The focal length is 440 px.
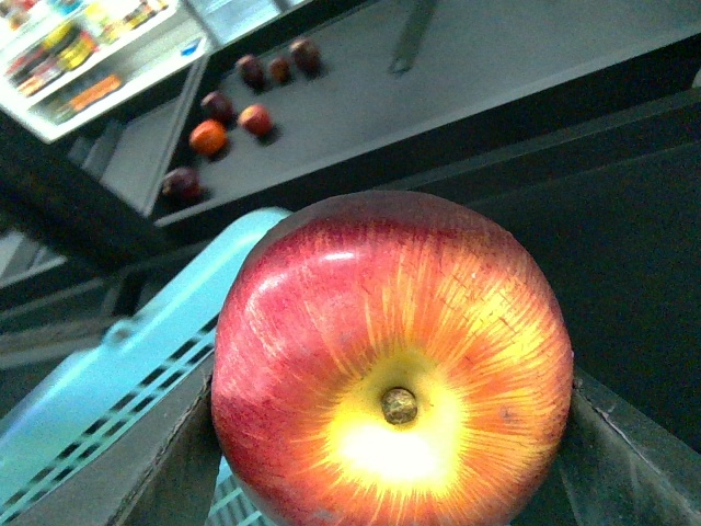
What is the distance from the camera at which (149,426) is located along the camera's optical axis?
70mm

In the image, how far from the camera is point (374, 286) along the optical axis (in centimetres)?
6.6

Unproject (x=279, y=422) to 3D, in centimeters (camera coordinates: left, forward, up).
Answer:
(1.1, 7.0, -2.5)

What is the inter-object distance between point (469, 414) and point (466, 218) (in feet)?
0.107

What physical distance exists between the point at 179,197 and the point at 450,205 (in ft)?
3.382

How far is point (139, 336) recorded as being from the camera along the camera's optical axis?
0.265m

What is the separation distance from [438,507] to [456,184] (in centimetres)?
61.6

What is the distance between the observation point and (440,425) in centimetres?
7.2

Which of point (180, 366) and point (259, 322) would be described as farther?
point (180, 366)

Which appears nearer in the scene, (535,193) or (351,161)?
(535,193)

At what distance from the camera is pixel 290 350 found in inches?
2.65

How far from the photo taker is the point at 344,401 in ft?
0.232

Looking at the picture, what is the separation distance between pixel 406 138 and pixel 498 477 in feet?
2.298

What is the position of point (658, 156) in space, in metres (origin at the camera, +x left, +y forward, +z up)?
(-0.411, 0.577, 0.150)

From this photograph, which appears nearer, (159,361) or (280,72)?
(159,361)

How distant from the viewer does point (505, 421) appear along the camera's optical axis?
0.231ft

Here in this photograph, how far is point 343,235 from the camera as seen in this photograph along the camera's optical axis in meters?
0.070

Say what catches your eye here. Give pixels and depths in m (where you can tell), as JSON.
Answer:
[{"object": "apple", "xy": [394, 351], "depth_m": 0.069}, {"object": "tabletop", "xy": [493, 66]}]
